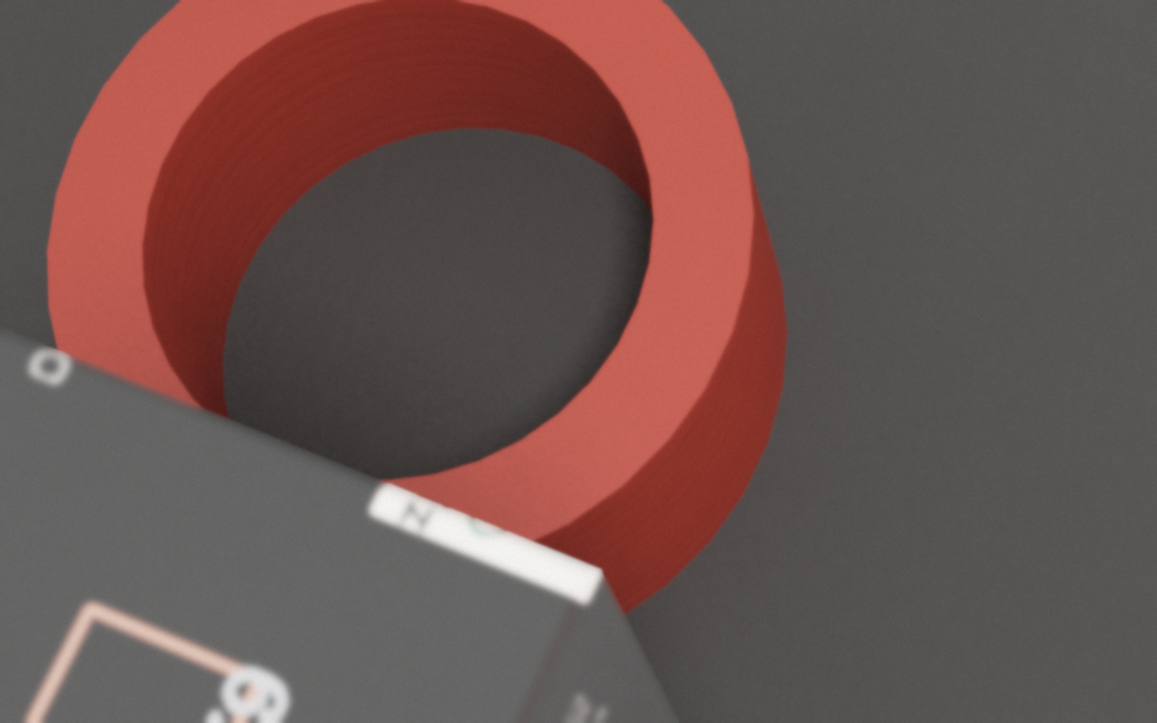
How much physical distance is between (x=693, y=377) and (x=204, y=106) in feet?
0.288

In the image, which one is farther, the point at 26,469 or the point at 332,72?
the point at 332,72

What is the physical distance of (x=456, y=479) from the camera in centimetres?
50.4

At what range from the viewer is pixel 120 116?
533 mm

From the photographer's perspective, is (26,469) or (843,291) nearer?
(26,469)

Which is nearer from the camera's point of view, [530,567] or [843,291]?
[530,567]

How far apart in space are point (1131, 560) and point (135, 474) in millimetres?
300

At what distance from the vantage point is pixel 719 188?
0.514 m

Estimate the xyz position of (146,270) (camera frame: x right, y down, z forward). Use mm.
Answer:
(-64, -13, 526)

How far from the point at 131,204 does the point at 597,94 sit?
0.234 feet

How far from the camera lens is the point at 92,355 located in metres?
0.520

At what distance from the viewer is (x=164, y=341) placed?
526mm

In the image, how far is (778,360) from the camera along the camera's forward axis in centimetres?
54.7

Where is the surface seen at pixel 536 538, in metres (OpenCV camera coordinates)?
(-0.006, 0.025, 0.500)

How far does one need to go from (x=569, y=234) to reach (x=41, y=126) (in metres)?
0.092

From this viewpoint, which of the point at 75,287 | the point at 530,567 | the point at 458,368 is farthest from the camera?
the point at 458,368

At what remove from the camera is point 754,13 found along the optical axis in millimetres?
576

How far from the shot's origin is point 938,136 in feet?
1.849

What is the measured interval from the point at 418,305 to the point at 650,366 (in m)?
0.072

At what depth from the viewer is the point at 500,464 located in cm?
50.4

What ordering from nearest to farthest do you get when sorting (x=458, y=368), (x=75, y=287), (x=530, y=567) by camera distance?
(x=530, y=567), (x=75, y=287), (x=458, y=368)

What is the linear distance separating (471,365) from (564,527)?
0.068 m

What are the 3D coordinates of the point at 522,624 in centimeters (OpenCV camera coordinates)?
(-0.4, 1.8, 25.0)
